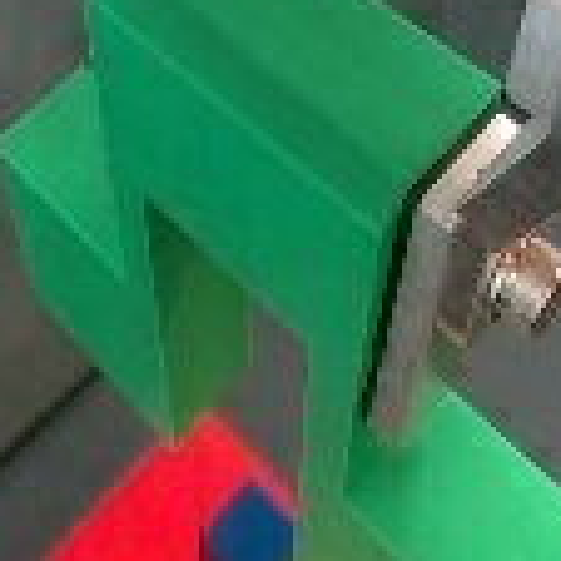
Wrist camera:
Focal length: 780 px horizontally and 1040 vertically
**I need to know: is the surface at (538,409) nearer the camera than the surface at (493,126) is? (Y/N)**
N

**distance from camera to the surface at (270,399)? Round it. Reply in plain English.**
Relative to the camera, the surface at (270,399) sits at a depth of 0.47 meters.

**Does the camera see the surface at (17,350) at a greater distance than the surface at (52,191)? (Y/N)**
Y

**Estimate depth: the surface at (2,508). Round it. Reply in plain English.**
From where the picture was taken, the surface at (2,508) is about 0.41 meters away.

